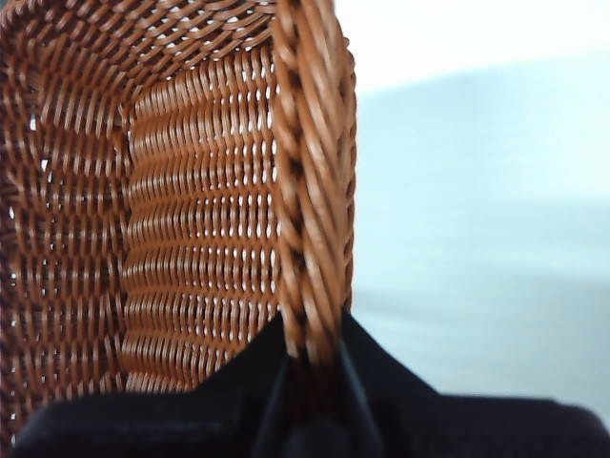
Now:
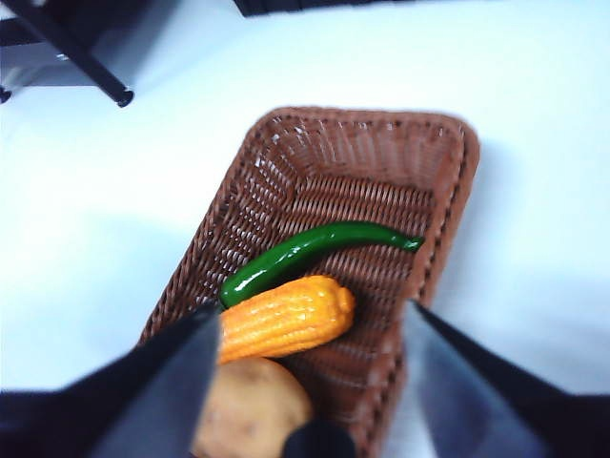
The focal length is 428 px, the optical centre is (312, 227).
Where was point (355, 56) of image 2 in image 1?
hidden
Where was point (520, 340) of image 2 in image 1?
[546, 340]
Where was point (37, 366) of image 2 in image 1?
hidden
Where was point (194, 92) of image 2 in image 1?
hidden
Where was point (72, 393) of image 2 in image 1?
on the gripper
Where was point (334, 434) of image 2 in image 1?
on the gripper
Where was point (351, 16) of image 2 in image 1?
out of view
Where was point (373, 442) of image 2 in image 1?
on the gripper
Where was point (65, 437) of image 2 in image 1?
on the gripper
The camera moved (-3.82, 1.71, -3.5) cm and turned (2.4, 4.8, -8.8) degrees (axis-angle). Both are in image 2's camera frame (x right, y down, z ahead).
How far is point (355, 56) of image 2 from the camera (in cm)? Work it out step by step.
Match in image 1: hidden, so can't triangulate
Depth ≈ 46.4 cm
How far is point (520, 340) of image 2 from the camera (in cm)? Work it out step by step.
Match in image 1: (546, 340)
Lens distortion: small
Corrected for the turn = (546, 340) rotated by (-2.4, -4.8, 8.8) degrees = (484, 386)
Shift in y = 386 − 340 = 46 px
Pixels from centre = 386 − 227 = 159 px
Depth = (focal length × move down − pixels from centre × move ahead) / shift = (428 × 1.71 − 159 × (-3.5)) / 46 = (731.88 − (-556.5)) / 46 = 1288.38 / 46 = 28.0 cm
